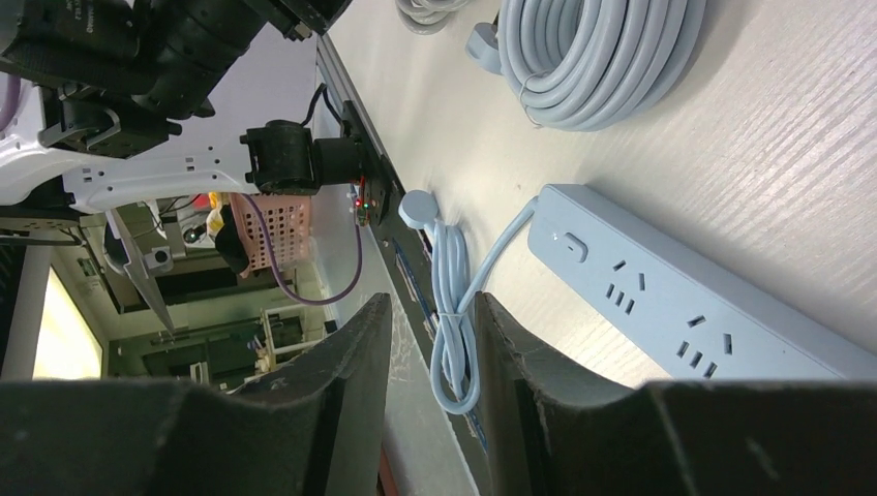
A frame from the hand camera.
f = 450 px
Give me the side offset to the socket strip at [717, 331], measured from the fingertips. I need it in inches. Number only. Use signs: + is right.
+4.3
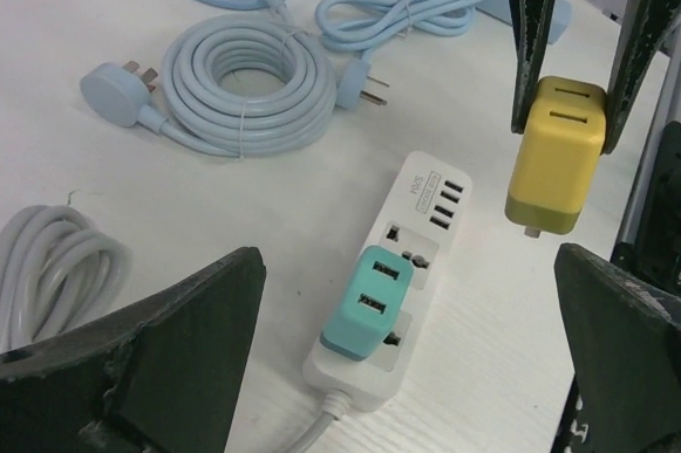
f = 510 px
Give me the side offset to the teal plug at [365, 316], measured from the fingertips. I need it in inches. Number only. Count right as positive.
-0.8
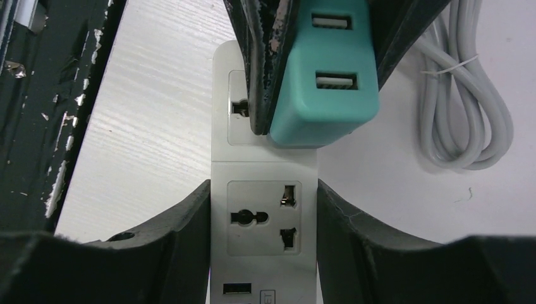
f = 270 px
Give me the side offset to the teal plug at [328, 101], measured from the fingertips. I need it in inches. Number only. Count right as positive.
+0.7
